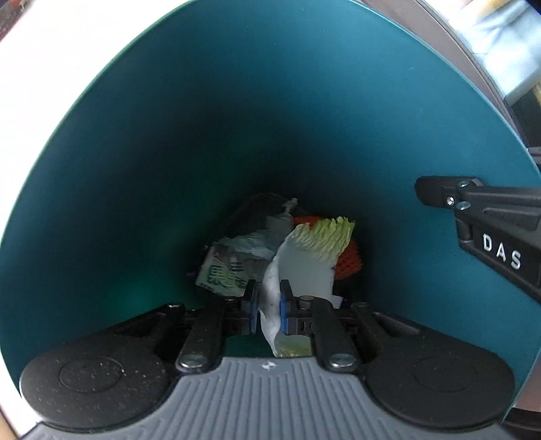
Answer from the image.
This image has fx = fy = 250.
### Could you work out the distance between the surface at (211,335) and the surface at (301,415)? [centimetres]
~4.0 centimetres

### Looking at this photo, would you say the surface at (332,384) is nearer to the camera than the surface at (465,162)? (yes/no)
yes

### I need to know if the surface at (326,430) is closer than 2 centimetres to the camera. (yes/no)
no

